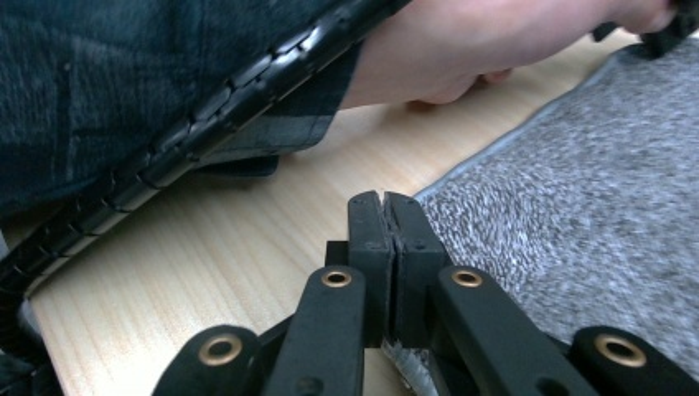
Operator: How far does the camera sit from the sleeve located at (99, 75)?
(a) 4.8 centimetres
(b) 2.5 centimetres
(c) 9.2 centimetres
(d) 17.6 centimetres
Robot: (c) 9.2 centimetres
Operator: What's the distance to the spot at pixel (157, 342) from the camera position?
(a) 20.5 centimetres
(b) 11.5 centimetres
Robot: (b) 11.5 centimetres
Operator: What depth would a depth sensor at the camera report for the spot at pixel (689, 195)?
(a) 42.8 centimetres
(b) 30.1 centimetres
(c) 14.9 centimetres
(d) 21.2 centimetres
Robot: (c) 14.9 centimetres
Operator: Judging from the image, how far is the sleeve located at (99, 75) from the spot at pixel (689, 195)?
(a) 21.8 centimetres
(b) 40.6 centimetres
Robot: (a) 21.8 centimetres
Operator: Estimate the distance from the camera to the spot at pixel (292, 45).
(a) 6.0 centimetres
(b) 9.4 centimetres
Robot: (b) 9.4 centimetres
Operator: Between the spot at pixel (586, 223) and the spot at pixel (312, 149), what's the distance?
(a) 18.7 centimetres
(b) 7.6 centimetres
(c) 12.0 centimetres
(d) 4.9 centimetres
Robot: (c) 12.0 centimetres
